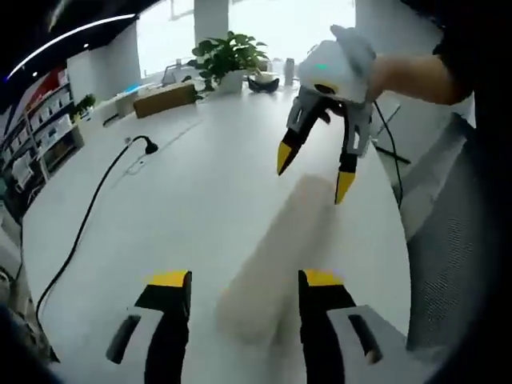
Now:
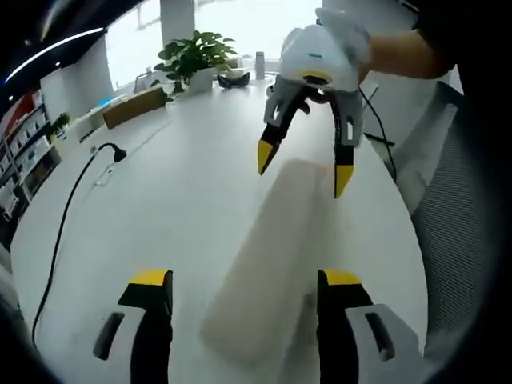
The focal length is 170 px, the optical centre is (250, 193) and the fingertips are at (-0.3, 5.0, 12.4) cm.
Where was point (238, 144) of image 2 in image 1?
[262, 149]
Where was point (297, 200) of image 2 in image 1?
[308, 210]
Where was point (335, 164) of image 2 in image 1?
[339, 171]
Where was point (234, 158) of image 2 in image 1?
[259, 163]
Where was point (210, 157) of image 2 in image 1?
[238, 159]
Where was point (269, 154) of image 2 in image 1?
[288, 156]
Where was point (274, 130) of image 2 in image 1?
[294, 134]
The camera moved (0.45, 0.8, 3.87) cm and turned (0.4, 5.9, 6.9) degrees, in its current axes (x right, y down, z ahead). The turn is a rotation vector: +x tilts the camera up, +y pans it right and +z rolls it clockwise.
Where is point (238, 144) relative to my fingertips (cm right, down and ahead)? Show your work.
Match in image 1: (262, 149)
Lens distortion: small
Without the rotation = (262, 149) rotated by (-0.4, -5.9, -6.9) degrees = (239, 150)
Parallax in y = 150 − 144 = 6 px, too small to triangulate
Depth by eye ≈ 31.9 cm
Right of the camera ≈ -2.3 cm
Down from the camera ≈ -9.6 cm
Offset = (right, down, depth) − fingertips = (-2.3, -9.6, 31.9) − (-0.3, 5.0, 12.4) = (-2.0, -14.6, 19.5) cm
If I closed now, would that point be between the fingertips? no
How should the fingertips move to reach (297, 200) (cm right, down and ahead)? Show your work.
Match in image 1: (308, 210)
Lens distortion: small
Without the rotation = (308, 210) rotated by (-0.4, -5.9, -6.9) degrees = (291, 205)
Parallax in x = 291 − 297 = -6 px, too small to triangulate
Depth by eye ≈ 21.5 cm
Right of the camera ≈ 6.2 cm
Down from the camera ≈ 0.8 cm
Offset = (right, down, depth) − fingertips = (6.2, 0.8, 21.5) − (-0.3, 5.0, 12.4) = (6.5, -4.2, 9.1) cm
If I closed now, would that point be between the fingertips? no
